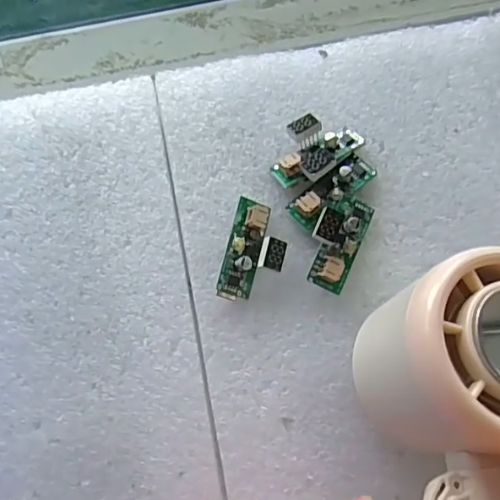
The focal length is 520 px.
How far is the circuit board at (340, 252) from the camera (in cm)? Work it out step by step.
Endpoints: (354, 199), (317, 285)
Actual size: about 3.6 cm
Size in the image = sqrt((354 - 317)^2 + (285 - 199)^2) = 94 px
Depth = focal length * actual size / size in the image = 520 * 3.6 / 94 = 19.9 cm
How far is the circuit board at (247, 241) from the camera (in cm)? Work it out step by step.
Endpoints: (259, 202), (232, 300)
Actual size: about 3.9 cm
Size in the image = sqrt((259 - 232)^2 + (300 - 202)^2) = 102 px
Depth = focal length * actual size / size in the image = 520 * 3.9 / 102 = 19.9 cm
